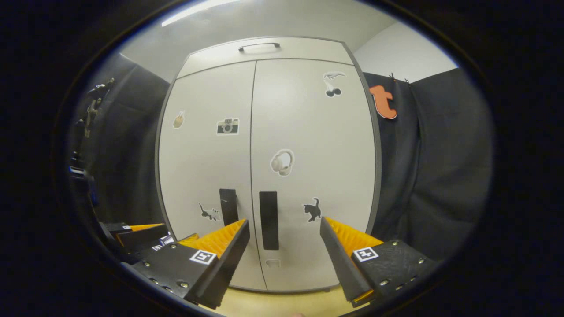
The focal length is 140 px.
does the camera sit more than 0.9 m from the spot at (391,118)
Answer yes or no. no
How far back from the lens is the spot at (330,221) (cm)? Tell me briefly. Relative to the camera, the spot at (330,221) sits at a depth of 14.2 cm.
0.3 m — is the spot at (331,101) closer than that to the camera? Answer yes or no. yes
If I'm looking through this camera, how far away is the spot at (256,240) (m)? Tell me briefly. In camera coordinates, the spot at (256,240) has a depth of 0.216 m.
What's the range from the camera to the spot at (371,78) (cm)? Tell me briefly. Looking through the camera, the spot at (371,78) is about 44.0 cm away.
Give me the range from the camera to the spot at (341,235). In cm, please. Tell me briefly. From where the picture was taken, the spot at (341,235) is about 11.0 cm away.
